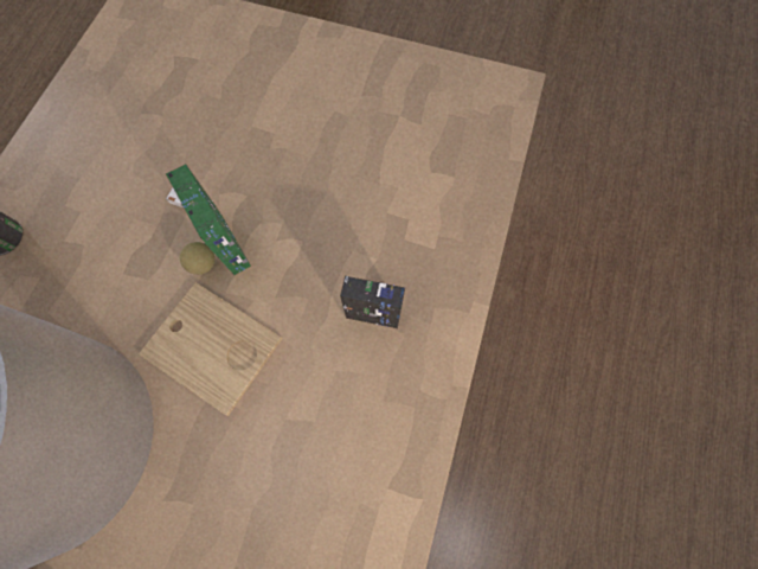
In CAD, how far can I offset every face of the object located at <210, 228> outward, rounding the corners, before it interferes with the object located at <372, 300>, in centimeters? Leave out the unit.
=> 13
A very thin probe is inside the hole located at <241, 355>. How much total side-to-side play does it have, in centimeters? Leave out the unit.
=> 3
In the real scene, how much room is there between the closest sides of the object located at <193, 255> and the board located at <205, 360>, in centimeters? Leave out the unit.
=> 1
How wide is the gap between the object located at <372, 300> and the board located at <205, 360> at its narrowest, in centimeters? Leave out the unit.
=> 8
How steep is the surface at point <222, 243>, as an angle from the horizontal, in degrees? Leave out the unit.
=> 90
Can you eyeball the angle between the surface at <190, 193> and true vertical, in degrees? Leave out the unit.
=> 90
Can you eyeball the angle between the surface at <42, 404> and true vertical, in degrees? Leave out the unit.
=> 0
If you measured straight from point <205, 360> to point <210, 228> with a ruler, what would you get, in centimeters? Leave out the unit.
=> 16
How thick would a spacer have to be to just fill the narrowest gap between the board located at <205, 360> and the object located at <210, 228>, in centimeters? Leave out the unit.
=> 3
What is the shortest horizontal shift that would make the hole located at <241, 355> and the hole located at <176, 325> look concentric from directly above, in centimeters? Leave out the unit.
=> 9
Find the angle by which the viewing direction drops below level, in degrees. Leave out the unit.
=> 71
